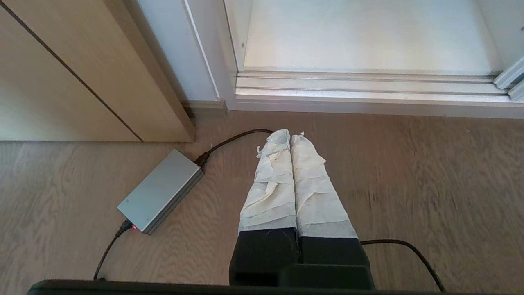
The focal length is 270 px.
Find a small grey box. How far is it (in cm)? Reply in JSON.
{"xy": [153, 199], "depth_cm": 68.1}
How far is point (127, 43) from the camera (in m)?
0.44
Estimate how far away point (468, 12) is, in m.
0.90
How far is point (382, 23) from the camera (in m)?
0.89
